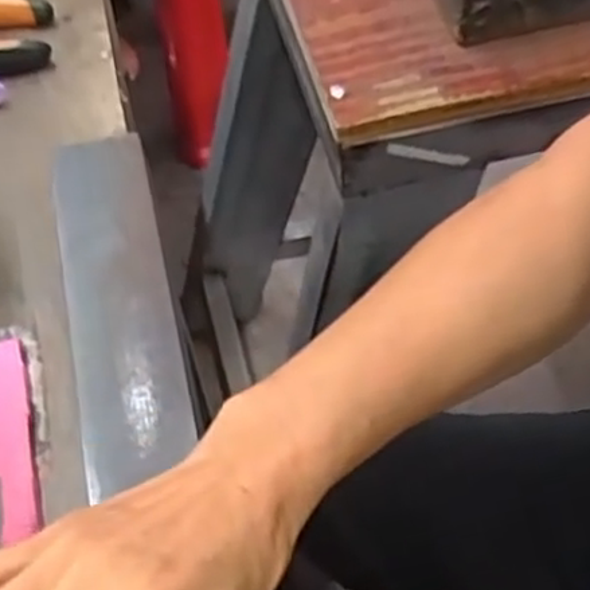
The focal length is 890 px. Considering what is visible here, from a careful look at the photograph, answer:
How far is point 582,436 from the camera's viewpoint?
0.555 m

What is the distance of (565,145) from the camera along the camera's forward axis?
15.12 inches

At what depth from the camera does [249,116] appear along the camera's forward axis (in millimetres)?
859

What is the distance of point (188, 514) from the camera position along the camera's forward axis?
0.298m

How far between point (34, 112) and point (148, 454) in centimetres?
23.2

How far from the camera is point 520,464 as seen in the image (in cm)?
53.6

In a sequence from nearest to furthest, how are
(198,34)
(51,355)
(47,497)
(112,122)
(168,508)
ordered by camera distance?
(168,508) < (47,497) < (51,355) < (112,122) < (198,34)

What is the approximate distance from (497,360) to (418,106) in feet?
0.769

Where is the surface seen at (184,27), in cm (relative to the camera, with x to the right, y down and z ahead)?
(-16.1, -39.0, 133.8)

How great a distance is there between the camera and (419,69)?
56.4cm

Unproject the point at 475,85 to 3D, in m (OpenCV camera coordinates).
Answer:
(0.111, -0.128, 0.552)

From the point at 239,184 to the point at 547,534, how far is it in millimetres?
534

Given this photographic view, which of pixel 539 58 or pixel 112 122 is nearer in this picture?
pixel 112 122

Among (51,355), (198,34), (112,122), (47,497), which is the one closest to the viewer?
(47,497)

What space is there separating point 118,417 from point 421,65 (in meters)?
0.305

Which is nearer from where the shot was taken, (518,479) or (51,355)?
(51,355)

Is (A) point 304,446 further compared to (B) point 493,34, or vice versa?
(B) point 493,34

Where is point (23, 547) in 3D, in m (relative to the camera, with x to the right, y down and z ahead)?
(-0.094, 0.087, 0.306)

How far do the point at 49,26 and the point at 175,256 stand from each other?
77.8 centimetres

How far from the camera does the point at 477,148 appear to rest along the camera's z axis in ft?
1.914

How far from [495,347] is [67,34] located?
0.335 metres

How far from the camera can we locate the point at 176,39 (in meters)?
1.366

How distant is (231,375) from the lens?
107.1 cm
